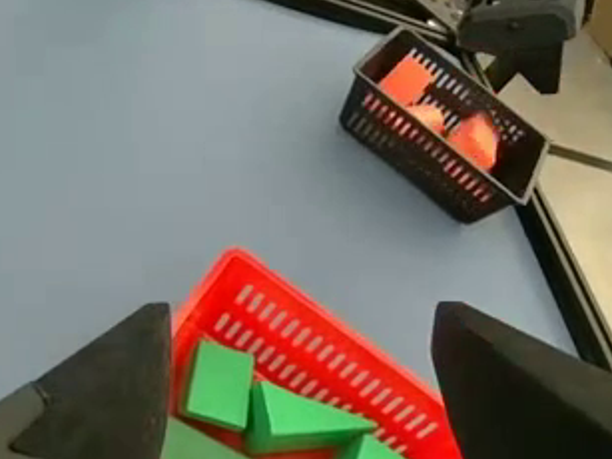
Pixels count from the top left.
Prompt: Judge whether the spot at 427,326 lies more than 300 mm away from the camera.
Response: Yes.

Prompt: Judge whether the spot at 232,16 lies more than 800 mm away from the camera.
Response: No.

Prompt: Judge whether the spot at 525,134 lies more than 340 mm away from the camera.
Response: Yes.

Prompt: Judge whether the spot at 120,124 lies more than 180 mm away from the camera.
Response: Yes.

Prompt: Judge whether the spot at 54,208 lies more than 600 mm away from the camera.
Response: No.

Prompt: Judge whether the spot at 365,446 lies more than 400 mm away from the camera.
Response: No.

